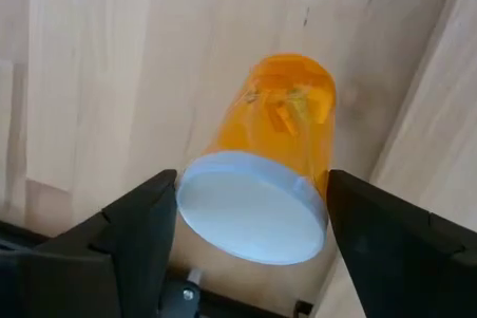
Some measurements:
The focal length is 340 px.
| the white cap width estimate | 41 mm |
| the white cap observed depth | 93 mm |
